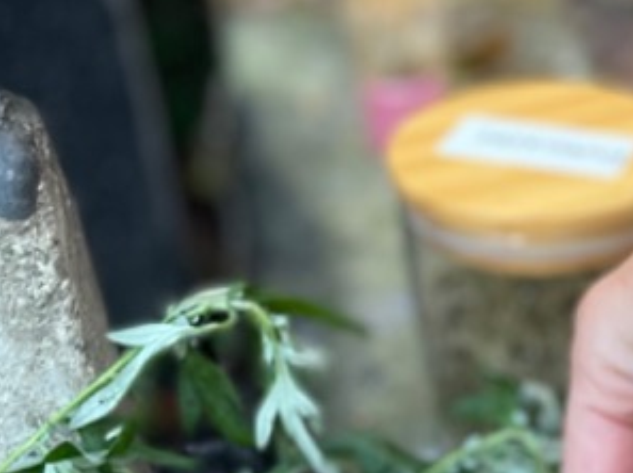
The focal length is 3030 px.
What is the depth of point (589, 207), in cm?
74.9
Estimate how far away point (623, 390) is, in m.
0.665
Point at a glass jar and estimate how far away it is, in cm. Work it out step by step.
Pixel: (527, 216)
Edge pixels: (431, 376), (608, 86)
Apparent size = sqrt((608 - 431)^2 + (376 - 86)^2) = 340 px
True size ≈ 8.7 cm
Distance from the camera = focal length * true size / apparent size = 3030 * 8.7 / 340 = 77.5 cm
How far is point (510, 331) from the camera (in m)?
0.793
